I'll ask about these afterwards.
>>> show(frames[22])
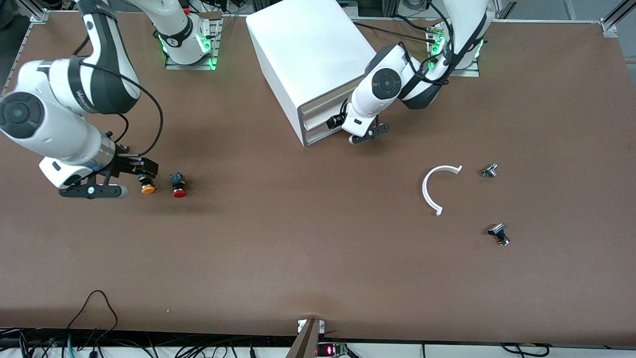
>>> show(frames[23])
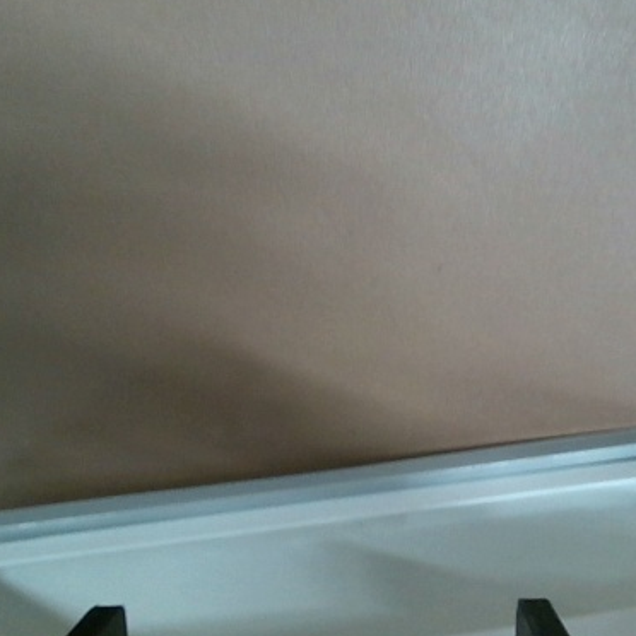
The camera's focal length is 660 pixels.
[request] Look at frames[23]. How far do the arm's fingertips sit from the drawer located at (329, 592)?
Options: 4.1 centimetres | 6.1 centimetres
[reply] 6.1 centimetres
